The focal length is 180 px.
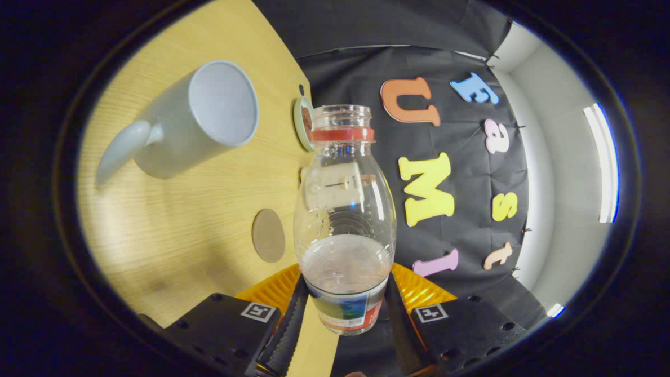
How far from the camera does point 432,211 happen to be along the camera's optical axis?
0.828 metres

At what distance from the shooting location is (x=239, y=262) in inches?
10.04

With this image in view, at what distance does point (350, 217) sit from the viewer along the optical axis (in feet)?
0.285

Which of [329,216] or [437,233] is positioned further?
[437,233]

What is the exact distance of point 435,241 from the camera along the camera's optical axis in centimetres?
83.0

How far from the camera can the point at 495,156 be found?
81.2 centimetres

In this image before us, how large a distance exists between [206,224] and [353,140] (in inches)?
9.88

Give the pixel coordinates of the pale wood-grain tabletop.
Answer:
(166, 226)

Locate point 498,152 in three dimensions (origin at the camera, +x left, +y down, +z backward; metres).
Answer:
(-1.029, -0.272, -0.809)

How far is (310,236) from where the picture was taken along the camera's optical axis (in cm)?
9.3

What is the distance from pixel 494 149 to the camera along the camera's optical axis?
81.0 centimetres

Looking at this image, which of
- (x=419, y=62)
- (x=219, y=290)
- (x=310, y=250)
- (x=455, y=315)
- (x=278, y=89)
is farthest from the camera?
(x=419, y=62)

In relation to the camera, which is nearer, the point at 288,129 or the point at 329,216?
the point at 329,216

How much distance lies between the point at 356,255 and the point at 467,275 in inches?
49.36

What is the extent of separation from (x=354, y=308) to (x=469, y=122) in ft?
3.900

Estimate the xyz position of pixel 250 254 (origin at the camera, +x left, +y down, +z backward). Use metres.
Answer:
(0.154, 0.134, -0.289)

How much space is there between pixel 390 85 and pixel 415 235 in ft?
3.016

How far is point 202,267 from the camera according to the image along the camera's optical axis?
0.181 meters
